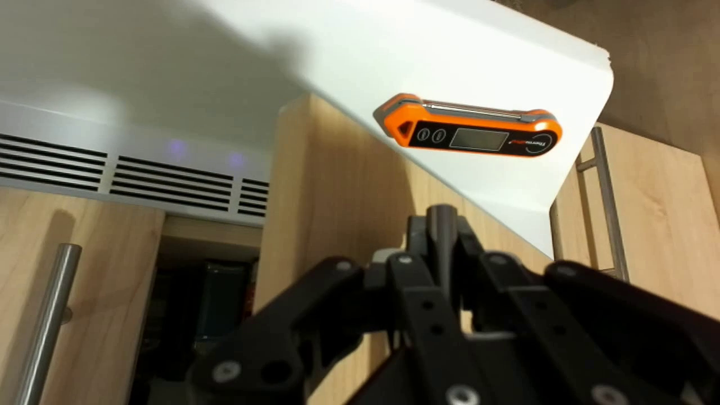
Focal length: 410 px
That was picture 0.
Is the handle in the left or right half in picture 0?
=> left
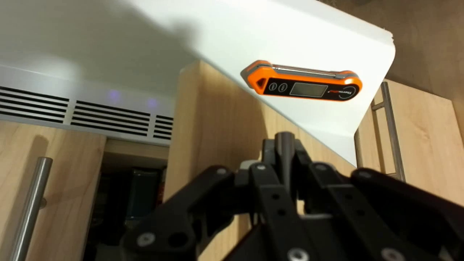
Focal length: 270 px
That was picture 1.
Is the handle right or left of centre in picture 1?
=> left
